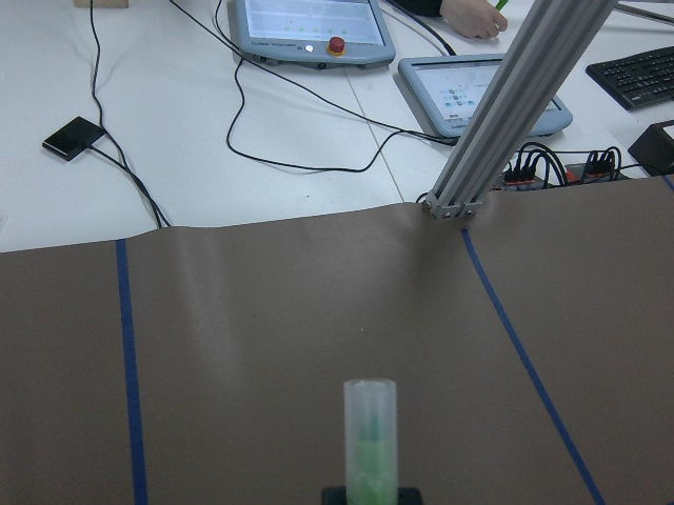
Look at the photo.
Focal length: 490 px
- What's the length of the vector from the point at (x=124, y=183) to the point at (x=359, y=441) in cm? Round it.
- 63 centimeters
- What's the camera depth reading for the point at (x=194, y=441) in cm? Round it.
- 43 centimeters
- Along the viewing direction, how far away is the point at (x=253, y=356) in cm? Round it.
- 48 centimeters
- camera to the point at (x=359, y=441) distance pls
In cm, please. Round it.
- 16 centimeters
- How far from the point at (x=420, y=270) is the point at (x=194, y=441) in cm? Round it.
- 30 centimeters
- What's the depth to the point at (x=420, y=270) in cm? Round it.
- 58 centimeters
